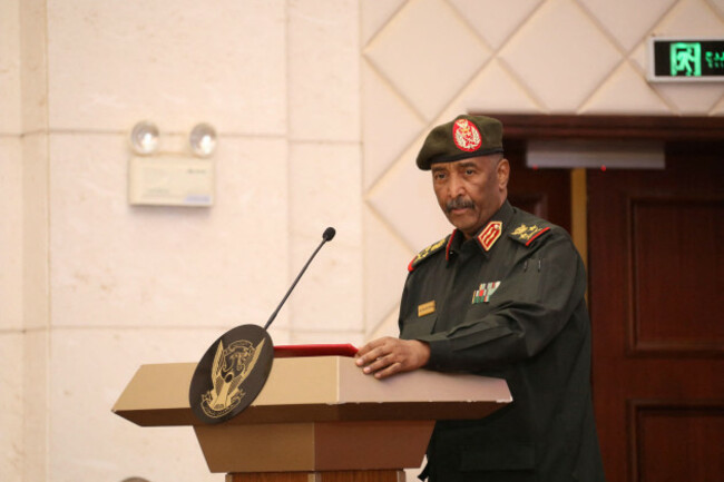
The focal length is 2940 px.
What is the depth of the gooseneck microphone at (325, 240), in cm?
693.8
